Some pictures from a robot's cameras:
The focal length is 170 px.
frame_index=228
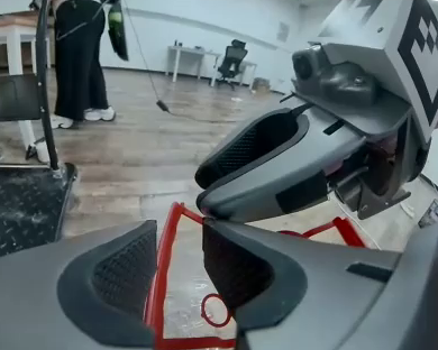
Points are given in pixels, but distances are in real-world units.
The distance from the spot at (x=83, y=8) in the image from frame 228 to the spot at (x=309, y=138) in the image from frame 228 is 126 cm.
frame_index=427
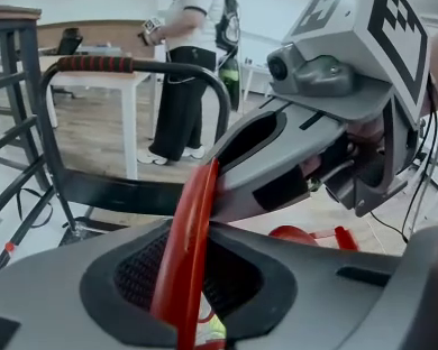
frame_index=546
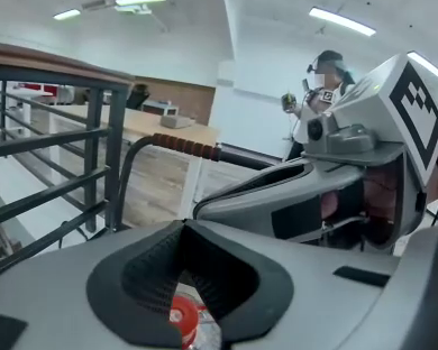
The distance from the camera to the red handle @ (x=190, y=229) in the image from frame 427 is 9 cm.
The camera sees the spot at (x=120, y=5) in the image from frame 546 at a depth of 199 cm.
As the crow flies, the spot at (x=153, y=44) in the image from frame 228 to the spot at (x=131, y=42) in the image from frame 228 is 54 cm.
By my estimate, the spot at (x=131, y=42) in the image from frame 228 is 269 cm from the camera.
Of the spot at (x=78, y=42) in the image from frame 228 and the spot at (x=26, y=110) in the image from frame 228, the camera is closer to the spot at (x=26, y=110) in the image from frame 228.
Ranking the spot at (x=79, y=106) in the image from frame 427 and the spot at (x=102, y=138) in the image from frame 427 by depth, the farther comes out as the spot at (x=79, y=106) in the image from frame 427.
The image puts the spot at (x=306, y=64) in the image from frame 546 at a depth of 330 cm.
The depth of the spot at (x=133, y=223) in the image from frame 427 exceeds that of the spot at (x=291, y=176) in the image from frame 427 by 80 cm.
